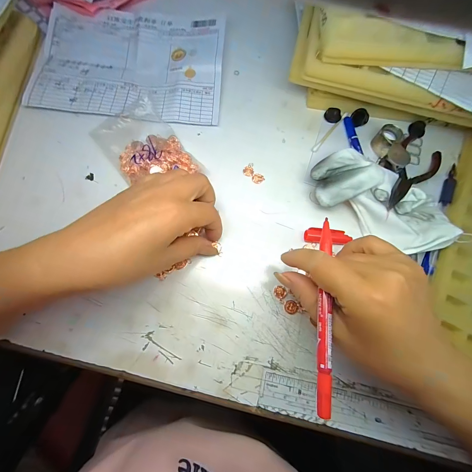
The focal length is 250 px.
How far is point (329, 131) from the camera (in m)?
0.28
